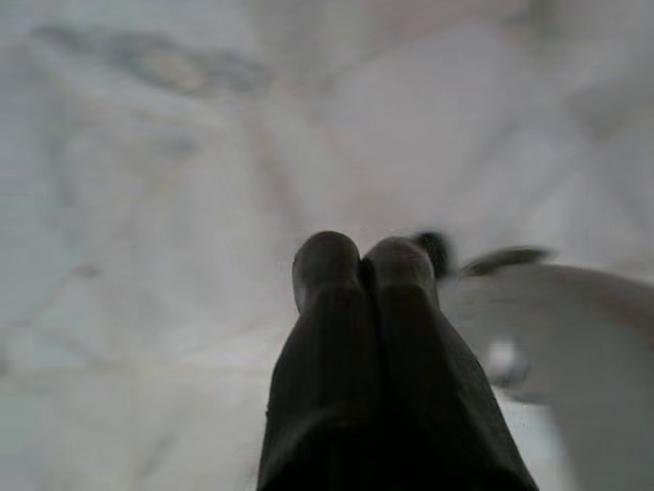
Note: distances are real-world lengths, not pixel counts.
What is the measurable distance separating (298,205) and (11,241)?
61.8cm

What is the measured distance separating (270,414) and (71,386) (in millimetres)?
916

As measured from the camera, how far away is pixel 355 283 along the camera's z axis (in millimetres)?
77

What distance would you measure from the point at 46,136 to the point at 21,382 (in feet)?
1.591

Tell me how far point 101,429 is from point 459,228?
2.520 feet

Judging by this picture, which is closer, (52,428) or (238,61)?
(238,61)

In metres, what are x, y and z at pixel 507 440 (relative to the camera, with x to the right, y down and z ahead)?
(0.027, 0.029, 0.062)

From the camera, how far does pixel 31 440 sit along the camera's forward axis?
2.661 ft

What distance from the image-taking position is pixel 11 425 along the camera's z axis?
31.89 inches

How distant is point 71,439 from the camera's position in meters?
0.803

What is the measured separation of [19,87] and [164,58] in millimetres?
371

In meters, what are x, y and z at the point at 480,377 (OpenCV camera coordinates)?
(0.024, 0.020, 0.063)

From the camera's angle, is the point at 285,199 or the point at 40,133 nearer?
the point at 285,199

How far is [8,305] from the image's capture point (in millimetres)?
804

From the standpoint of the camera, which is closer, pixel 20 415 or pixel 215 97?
pixel 215 97

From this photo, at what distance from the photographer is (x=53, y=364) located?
0.796 metres

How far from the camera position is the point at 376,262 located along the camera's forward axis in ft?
0.290

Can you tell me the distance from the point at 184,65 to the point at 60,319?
54.4cm

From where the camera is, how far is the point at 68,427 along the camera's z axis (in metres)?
0.802

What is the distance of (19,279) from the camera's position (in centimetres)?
80.1

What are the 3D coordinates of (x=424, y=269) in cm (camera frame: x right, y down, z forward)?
(2.0, 0.5, 8.6)
